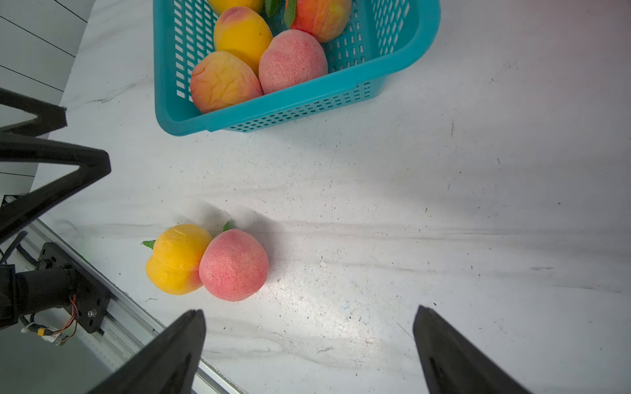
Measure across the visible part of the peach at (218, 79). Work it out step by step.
True size: about 6.5 cm
Edges: (190, 89), (251, 69)
Size in the image = sqrt((251 - 190)^2 + (89 - 69)^2) = 64 px
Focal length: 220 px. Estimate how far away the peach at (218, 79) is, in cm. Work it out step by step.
Depth = focal length * true size / size in the image = 220 * 6.5 / 64 = 22.3 cm
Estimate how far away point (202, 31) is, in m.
0.286
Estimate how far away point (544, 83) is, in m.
0.220
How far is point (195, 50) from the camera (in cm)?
27.1
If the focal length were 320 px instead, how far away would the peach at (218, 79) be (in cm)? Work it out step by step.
Depth = focal length * true size / size in the image = 320 * 6.5 / 64 = 32.5 cm
